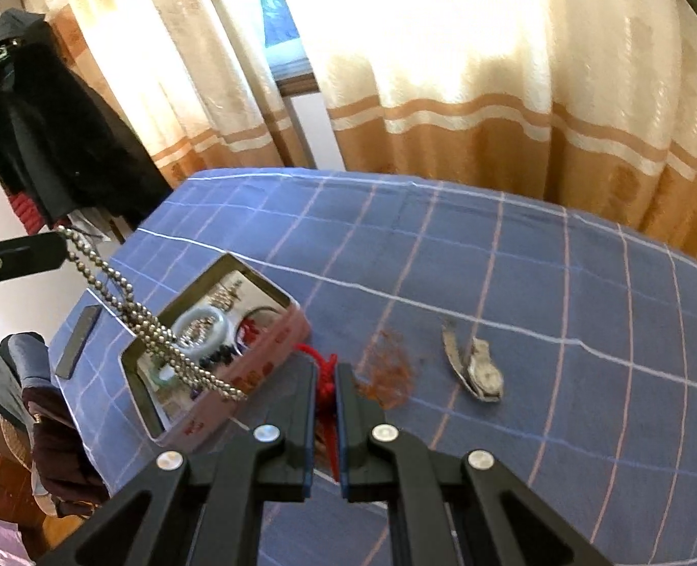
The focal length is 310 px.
how much deeper in the frame is the spot at (535, 149) than the spot at (485, 317)
Use metres. Tell me briefly. About 0.276 m further away.
Give me the range from the camera to the spot at (475, 65). Use metres. Tell me briefly. Roughly 0.508 m from the viewpoint.
What's the distance to the spot at (513, 402) from the camera position? Use metres. Tell me briefly. About 0.221 m from the camera.
In three-dimensional space, how far apart are the spot at (487, 171) and the spot at (475, 65)? Use metres. Tell me briefly. My estimate is 0.277 m.
As seen in the photo, which lies farther from the camera: the spot at (262, 159) or the spot at (487, 171)? Tell me briefly. That's the spot at (262, 159).
